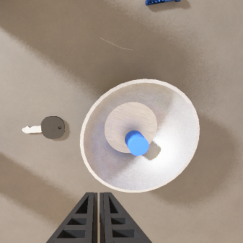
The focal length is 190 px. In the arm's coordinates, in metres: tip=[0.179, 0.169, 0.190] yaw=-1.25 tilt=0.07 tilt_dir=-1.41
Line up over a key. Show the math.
Key: pixel (48, 127)
Where the gripper would land: (90, 130)
Offset right in the image ≈ -0.047 m
Offset up in the image ≈ -0.001 m
Image right, in the arm's axes = (cos(yaw), sin(yaw)) = (cos(-1.25), sin(-1.25)) = (0.315, -0.949)
Image up, in the arm's axes = (-sin(yaw), cos(yaw)) = (0.949, 0.315)
Move = offset right × image right + offset up × image up = -0.047 × (0.315, -0.949) + (-0.001) × (0.949, 0.315) = (-0.016, 0.044) m
Goal = tip + move = (0.179, 0.169) + (-0.016, 0.044) = (0.163, 0.213) m
Length of the move = √((-0.016)² + 0.044²) = 0.047 m
Lined up before the move (within 0.02 m)? 0.047 ≥ 0.02, so no
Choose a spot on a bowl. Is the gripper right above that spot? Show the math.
Bowl: pixel (148, 118)
Where the gripper would land: (90, 130)
Offset right in the image ≈ 0.069 m
Offset up in the image ≈ 0.008 m
Image right, in the arm's axes = (cos(yaw), sin(yaw)) = (cos(-1.25), sin(-1.25)) = (0.315, -0.949)
Image up, in the arm's axes = (-sin(yaw), cos(yaw)) = (0.949, 0.315)
Move = offset right × image right + offset up × image up = 0.069 × (0.315, -0.949) + 0.008 × (0.949, 0.315) = (0.029, -0.063) m
Goal = tip + move = (0.179, 0.169) + (0.029, -0.063) = (0.208, 0.106) m
Length of the move = √(0.029² + (-0.063)²) = 0.069 m
Lined up (within 0.02 m)? 0.069 ≥ 0.02, so no
